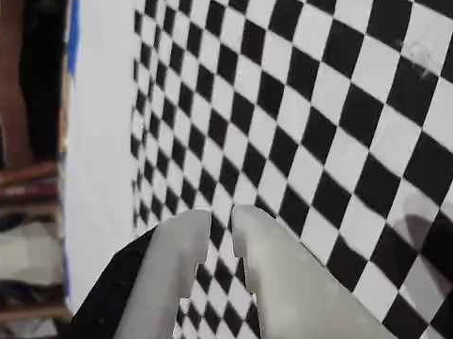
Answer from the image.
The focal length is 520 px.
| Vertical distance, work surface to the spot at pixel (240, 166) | 0 mm. |
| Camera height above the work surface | 141 mm. |
